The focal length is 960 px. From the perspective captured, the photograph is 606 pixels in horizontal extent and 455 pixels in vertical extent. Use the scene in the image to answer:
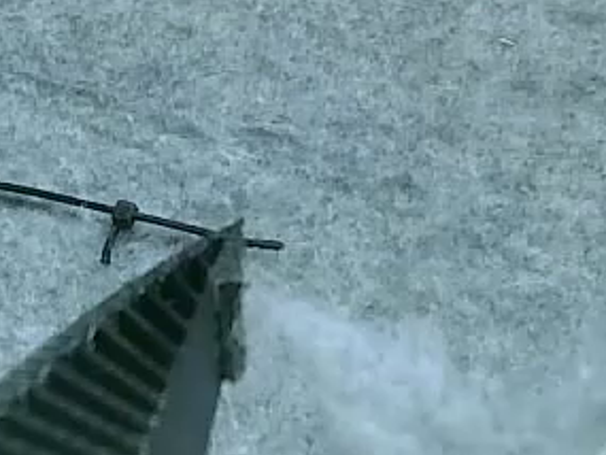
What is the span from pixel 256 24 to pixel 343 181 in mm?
43

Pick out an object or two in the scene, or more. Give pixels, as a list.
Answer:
- thin black cable tie [18,190]

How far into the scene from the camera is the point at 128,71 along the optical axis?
0.704 ft

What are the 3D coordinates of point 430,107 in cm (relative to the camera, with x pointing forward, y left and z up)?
(21.0, -2.8, 2.6)

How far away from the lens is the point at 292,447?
194 mm

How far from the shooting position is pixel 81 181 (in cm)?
20.9

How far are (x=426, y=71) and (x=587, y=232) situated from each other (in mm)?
48

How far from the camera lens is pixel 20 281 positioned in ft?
0.671

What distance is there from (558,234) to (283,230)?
57mm

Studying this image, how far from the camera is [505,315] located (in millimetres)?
199

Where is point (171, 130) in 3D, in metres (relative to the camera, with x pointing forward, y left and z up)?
(0.211, 0.029, 0.021)

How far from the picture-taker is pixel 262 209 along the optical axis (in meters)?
0.206

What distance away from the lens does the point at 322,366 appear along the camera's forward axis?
0.648ft

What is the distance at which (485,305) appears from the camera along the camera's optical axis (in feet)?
0.654

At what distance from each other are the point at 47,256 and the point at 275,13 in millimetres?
74
